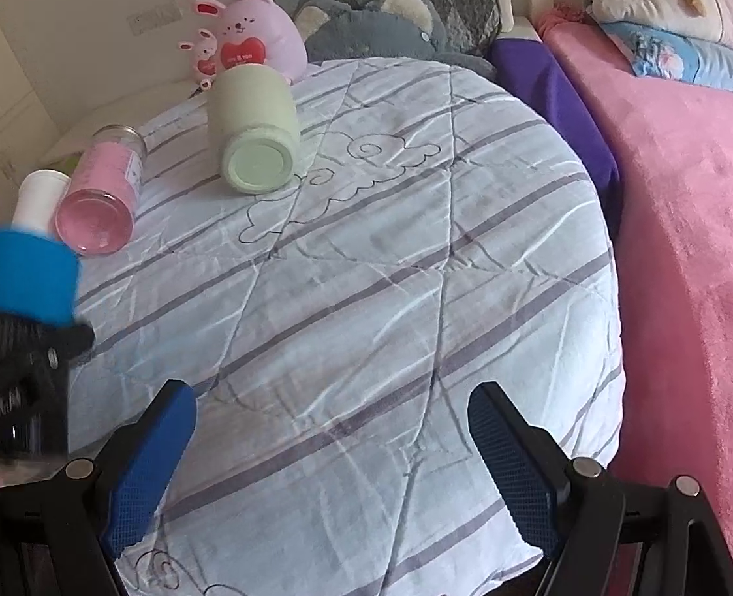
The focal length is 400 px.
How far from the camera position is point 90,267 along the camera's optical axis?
0.279 metres

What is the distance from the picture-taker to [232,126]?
0.842 feet

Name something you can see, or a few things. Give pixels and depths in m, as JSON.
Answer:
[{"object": "round bench", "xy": [403, 252], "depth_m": 0.229}]

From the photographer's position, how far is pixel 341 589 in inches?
5.22

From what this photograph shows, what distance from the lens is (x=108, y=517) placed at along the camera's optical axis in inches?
2.27

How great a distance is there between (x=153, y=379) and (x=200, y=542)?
3.88 inches

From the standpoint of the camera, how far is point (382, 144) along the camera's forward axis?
1.006ft

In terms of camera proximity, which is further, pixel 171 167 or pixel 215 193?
pixel 171 167

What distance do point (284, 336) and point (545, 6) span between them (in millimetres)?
1214

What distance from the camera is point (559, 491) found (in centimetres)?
6.9

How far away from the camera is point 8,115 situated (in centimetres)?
123.7

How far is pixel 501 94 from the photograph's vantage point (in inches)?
13.28

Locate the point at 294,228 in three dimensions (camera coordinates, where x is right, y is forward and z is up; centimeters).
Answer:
(-4.7, 26.0, 4.6)

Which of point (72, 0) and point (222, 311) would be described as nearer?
point (222, 311)

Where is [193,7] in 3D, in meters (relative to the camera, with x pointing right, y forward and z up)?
(-0.200, 0.358, 0.349)

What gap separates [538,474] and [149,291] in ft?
0.846

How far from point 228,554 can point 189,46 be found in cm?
108.8
